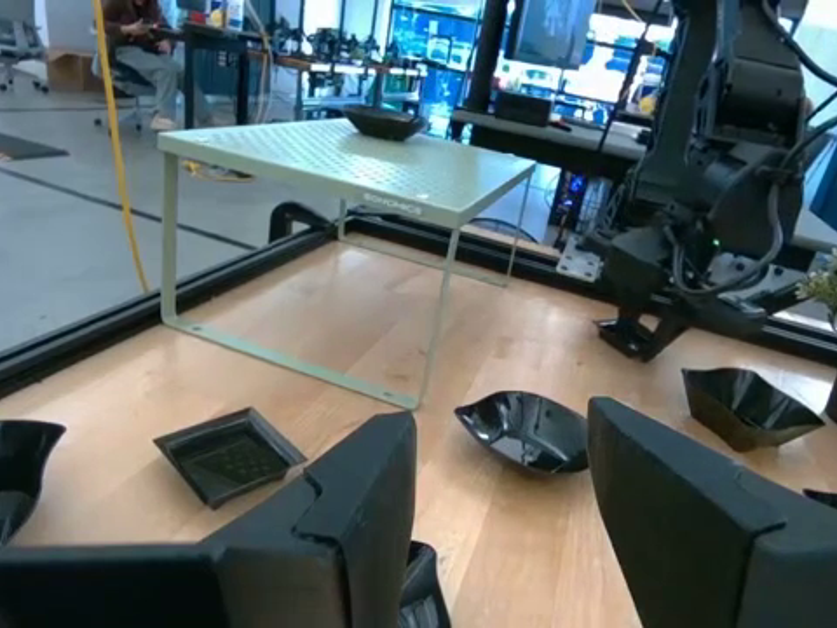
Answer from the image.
How far left or right, up or down, and forward or back must the fingertips move to reach the small square plate at x=232, y=454? (in cm) Round it. left 13 centimetres; down 13 centimetres; forward 18 centimetres
